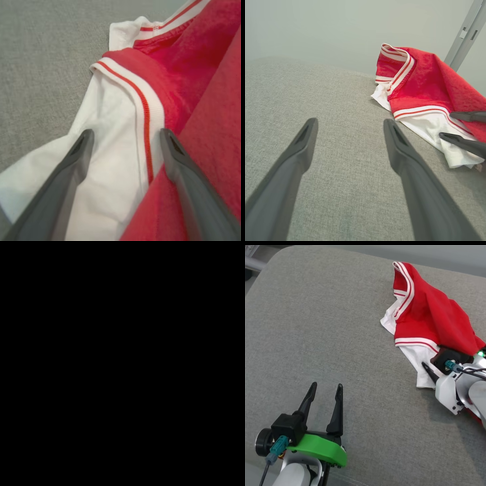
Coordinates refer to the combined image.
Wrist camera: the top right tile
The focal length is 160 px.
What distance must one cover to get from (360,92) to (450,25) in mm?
509

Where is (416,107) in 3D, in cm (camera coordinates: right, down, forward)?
(8.4, -2.2, 28.4)

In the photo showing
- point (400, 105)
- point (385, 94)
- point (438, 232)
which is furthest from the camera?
point (385, 94)

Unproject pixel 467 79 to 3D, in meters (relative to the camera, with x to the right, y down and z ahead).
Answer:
(0.429, -0.174, 0.737)

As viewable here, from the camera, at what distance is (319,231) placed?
14.9 centimetres

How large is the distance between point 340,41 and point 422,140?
1.860 feet

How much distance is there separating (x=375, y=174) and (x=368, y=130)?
0.072 m

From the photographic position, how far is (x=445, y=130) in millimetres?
265

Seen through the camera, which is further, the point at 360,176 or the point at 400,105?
the point at 400,105

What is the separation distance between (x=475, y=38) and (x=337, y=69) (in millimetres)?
559

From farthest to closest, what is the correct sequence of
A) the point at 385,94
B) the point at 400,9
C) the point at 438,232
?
the point at 400,9 → the point at 385,94 → the point at 438,232

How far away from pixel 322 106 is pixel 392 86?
0.134 m

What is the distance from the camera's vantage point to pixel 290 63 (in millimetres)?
391

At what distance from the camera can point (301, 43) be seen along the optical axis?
669 mm

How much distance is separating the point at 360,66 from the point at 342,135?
1.811 feet

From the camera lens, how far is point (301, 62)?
0.415 meters

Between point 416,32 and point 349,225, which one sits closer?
point 349,225

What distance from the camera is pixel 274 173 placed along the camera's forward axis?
6.4 centimetres

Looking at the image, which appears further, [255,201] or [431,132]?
[431,132]

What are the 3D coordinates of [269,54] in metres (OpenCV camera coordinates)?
(-0.451, -0.313, 0.701)

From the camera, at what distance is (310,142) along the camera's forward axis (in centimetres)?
8.6

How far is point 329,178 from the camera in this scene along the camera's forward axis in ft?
0.605

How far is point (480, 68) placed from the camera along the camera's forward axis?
705mm
